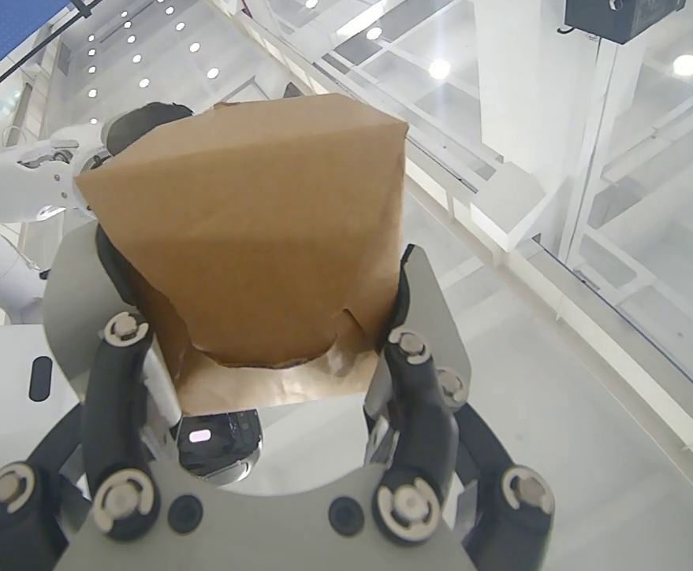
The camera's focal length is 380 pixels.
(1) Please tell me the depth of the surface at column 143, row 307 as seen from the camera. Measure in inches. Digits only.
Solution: 3.8
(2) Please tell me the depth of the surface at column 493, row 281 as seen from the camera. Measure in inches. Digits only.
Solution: 216.3
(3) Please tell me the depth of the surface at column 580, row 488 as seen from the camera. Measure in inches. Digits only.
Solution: 176.5
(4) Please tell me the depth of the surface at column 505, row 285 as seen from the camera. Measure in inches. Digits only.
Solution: 214.9
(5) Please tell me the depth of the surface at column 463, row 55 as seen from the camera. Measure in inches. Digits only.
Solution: 238.0
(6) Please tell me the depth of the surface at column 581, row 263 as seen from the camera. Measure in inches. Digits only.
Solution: 212.9
